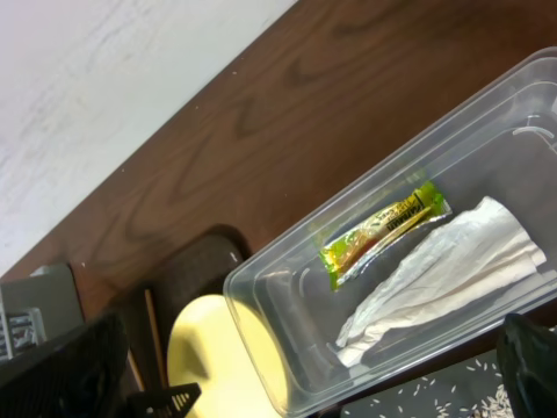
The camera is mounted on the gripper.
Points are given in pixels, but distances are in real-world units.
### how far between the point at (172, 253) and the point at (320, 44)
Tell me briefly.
Close to 0.328 m.

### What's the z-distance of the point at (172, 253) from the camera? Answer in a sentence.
The point at (172, 253) sits about 0.523 m away.

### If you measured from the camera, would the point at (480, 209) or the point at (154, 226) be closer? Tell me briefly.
Looks like the point at (480, 209).

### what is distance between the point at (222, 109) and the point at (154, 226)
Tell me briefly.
Looks like 0.191 m.

